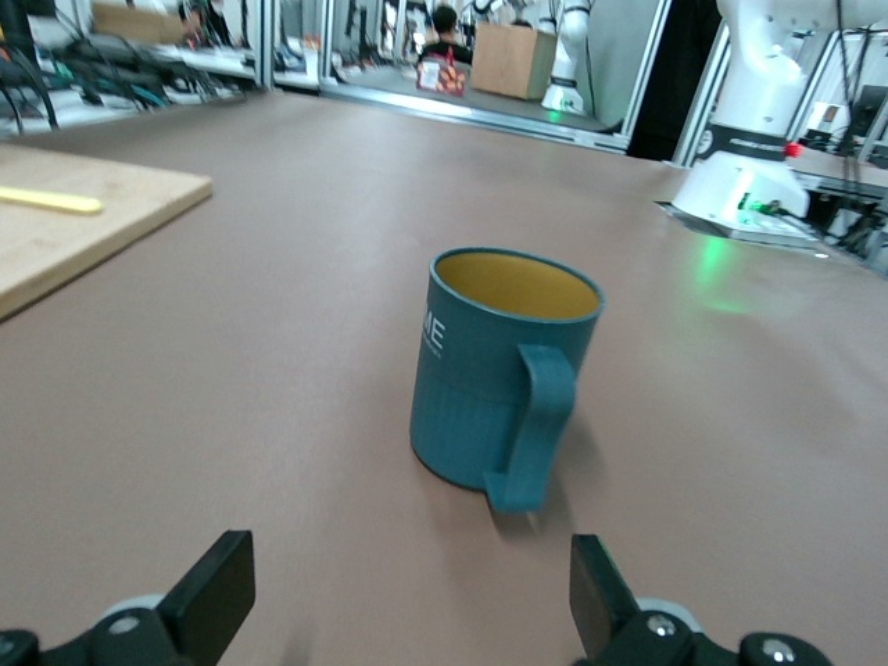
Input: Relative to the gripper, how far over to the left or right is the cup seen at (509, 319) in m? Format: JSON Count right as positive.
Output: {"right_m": 0.034}
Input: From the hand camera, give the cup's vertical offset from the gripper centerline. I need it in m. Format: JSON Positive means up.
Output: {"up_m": 0.065}
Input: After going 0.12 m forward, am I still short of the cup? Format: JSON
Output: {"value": false}
